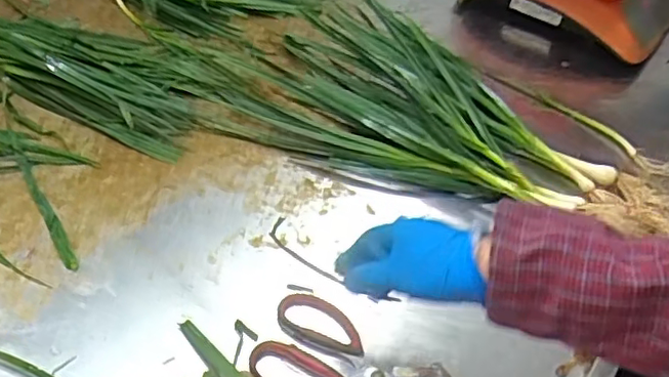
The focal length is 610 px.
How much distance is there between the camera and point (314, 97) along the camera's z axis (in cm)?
81.6

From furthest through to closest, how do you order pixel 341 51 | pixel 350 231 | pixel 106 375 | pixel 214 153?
pixel 341 51 → pixel 214 153 → pixel 350 231 → pixel 106 375

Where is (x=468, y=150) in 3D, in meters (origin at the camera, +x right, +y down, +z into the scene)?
(0.161, -0.047, 0.757)

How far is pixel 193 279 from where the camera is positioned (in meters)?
0.645

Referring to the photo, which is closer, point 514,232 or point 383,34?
point 514,232

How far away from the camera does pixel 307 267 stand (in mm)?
663

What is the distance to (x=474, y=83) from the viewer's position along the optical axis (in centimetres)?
84.7

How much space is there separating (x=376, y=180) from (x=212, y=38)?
0.359 m

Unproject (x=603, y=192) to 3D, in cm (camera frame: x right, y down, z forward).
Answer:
(30.8, 0.3, 73.7)

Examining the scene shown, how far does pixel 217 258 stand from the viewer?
2.181 ft

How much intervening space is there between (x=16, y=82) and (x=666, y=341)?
0.799 m

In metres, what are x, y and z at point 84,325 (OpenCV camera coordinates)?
(-0.250, 0.137, 0.601)

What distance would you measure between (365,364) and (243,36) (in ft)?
1.814

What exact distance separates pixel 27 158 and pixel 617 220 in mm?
691

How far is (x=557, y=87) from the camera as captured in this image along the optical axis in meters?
0.934

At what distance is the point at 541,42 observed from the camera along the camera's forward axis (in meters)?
0.988

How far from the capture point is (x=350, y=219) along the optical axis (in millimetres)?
712

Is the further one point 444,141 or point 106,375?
point 444,141

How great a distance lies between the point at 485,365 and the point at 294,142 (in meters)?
0.341

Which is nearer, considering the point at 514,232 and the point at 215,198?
the point at 514,232

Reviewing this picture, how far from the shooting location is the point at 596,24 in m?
0.901

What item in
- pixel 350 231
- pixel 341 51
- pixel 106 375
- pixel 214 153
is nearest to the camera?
pixel 106 375

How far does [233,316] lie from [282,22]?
507 millimetres
